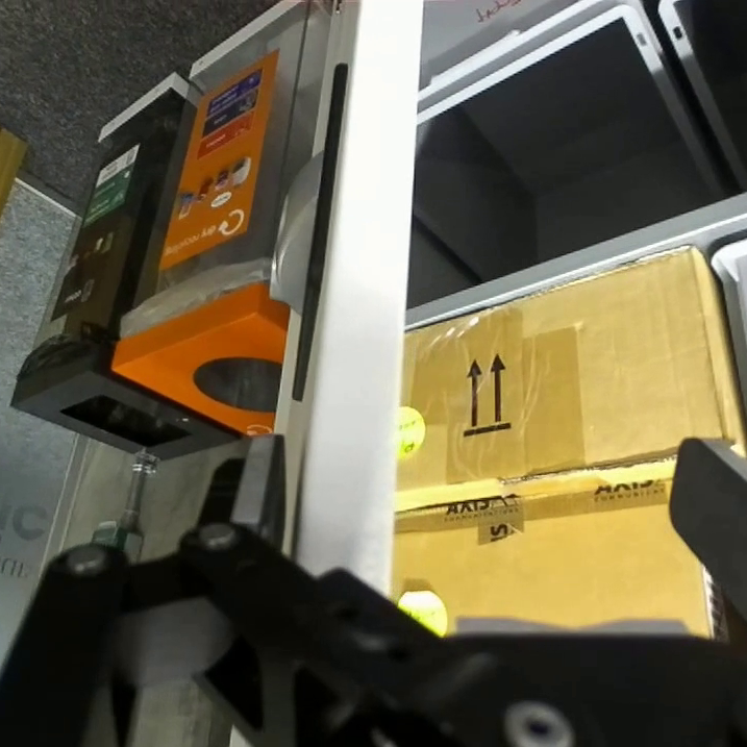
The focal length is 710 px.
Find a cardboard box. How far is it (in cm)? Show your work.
Position in the image: (567, 381)
Opposite edges: (413, 408), (726, 343)
Size in pixels = √((726 - 413)² + (408 - 343)²) = 320 px
Actual size ≈ 30.0 cm
Distance = focal length × actual size / size in pixels = 710 × 30.0 / 320 = 66.6 cm
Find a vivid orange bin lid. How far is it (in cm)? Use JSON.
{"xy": [205, 357], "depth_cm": 103.4}
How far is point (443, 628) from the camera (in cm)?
68.1
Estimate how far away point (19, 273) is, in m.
1.642
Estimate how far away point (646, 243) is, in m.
0.660
